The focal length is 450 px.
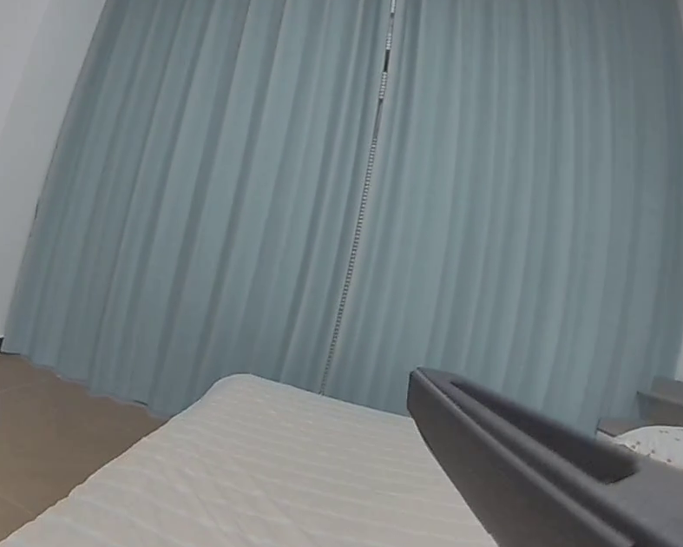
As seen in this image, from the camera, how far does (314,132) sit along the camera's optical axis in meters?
2.053

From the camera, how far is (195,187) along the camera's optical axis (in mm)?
2044

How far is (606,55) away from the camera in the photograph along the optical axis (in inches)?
82.79

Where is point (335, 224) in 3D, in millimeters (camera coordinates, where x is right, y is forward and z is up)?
(-24, 2049, 217)

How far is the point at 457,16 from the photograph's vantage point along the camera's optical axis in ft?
6.848

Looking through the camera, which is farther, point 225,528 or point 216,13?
point 216,13

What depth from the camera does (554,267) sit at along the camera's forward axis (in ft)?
6.824

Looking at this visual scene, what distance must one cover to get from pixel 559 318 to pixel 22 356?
264.7 centimetres

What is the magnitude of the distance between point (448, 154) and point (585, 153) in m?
0.688

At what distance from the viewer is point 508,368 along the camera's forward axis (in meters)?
2.071

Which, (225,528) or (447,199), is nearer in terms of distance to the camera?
(225,528)

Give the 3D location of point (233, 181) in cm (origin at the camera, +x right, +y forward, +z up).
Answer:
(-49.5, 204.4, 42.7)

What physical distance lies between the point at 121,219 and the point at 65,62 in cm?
93.3

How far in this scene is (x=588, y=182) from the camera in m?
2.086

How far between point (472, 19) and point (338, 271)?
4.684 feet

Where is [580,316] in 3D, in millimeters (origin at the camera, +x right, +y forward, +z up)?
(1095, 2084, -227)

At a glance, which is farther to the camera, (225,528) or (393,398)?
(393,398)

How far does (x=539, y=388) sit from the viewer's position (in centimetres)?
207.7

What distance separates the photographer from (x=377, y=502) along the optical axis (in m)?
0.950

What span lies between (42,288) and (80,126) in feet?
3.005

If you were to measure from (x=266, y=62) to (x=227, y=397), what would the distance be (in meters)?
1.580
